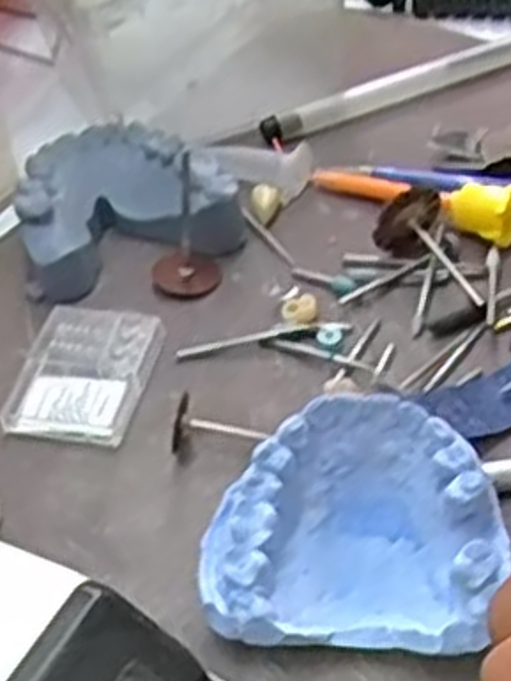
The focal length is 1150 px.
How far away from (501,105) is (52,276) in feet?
0.57

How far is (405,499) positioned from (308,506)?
0.92 inches

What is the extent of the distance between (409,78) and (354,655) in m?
0.23

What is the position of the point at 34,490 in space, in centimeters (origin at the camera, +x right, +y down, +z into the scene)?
(-5.8, 4.0, 30.8)

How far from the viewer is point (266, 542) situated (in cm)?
26.1

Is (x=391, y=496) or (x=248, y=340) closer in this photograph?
(x=391, y=496)

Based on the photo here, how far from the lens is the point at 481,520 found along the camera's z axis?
26.2 centimetres

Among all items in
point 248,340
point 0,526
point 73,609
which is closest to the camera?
point 73,609

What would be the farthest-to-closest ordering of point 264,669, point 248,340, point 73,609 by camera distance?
1. point 248,340
2. point 264,669
3. point 73,609

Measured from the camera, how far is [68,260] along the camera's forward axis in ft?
1.16

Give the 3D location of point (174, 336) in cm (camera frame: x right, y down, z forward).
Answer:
(-2.4, -0.1, 34.7)

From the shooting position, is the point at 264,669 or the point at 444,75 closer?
the point at 264,669

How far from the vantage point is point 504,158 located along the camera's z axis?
0.38 m

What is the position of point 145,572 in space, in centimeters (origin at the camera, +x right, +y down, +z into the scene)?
(-2.7, 5.7, 28.6)

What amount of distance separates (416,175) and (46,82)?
0.16 metres

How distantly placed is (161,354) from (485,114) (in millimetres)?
156

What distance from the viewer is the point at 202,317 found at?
35.2 cm

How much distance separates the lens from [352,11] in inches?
18.26

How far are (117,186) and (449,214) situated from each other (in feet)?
0.35

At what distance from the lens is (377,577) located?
26.8 centimetres

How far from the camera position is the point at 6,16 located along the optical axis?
0.48 m

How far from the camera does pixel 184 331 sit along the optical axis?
0.35 m
